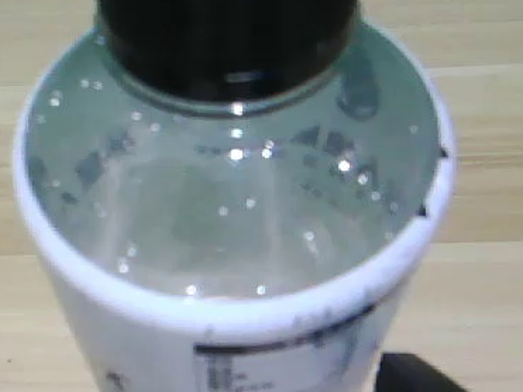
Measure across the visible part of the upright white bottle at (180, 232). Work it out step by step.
True size ~ 5.4 cm
Endpoints: (30, 232), (433, 232)
Size in the image = 433 - 30 = 403 px
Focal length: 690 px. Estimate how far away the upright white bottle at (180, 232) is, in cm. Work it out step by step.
Distance = focal length * true size / size in the image = 690 * 5.4 / 403 = 9.2 cm
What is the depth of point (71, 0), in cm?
35.2
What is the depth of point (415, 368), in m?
0.111
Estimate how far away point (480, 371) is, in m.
0.235
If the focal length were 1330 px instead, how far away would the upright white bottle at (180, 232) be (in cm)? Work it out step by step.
Distance = focal length * true size / size in the image = 1330 * 5.4 / 403 = 17.8 cm
